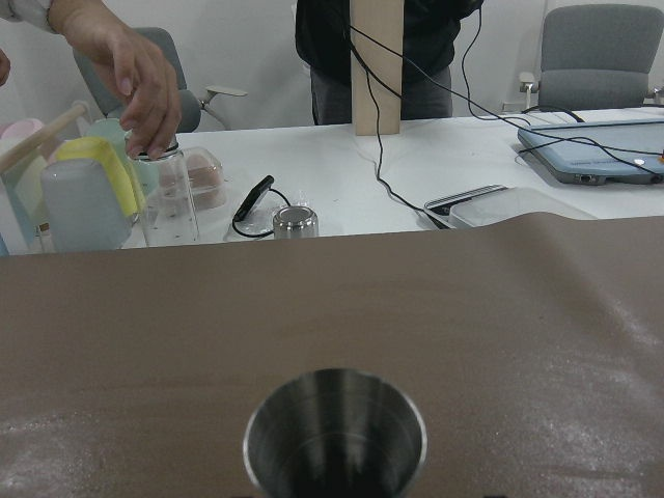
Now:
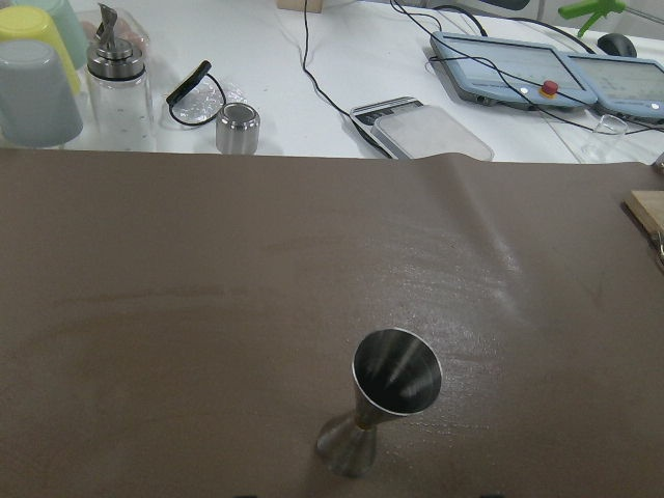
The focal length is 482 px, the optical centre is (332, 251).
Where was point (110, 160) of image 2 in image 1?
[134, 255]
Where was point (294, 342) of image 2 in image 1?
hidden
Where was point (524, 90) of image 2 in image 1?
[639, 161]
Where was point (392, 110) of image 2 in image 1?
[472, 198]
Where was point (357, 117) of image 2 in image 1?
[432, 210]
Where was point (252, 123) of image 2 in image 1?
[309, 222]
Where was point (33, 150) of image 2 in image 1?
[65, 253]
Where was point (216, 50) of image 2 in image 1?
[289, 172]
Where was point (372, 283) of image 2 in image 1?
[419, 367]
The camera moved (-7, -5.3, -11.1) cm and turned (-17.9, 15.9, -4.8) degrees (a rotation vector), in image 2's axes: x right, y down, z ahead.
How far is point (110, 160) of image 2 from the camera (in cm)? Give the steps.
In image 1: (134, 255)
Lens distortion: small
With the camera's turn undone = (134, 255) rotated by (17.9, -15.9, 4.8) degrees = (-60, 57)
Disparity in x = -60 − 110 = -170 px
Pixels from centre = -60 − 332 = -392 px
Depth = (focal length × move right − pixels from centre × move ahead) / disparity = (482 × (-7) − (-392) × (-11.1)) / (-170) = (-3374 − 4351.2) / (-170) = -7725.2 / (-170) = 45.4 cm
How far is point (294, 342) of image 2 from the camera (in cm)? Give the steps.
In image 1: hidden, so can't triangulate
Depth ≈ 37.2 cm
